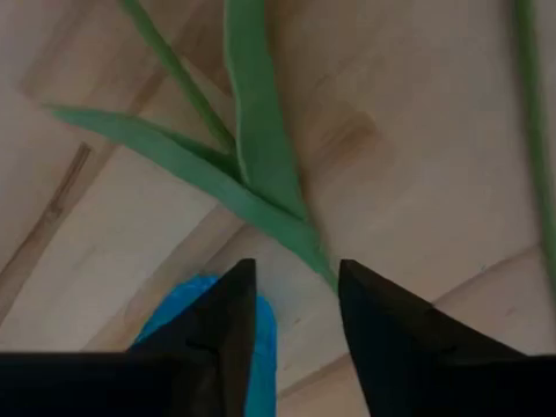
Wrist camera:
Input: Which side of the leaf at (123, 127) would you tap to send it toward the middle of the picture, left or right?
Output: Left.
Input: From the camera's view, if a tape measure were pulled out from the leaf to reach the gripper, which way would it extend, left or right?
Output: Right.
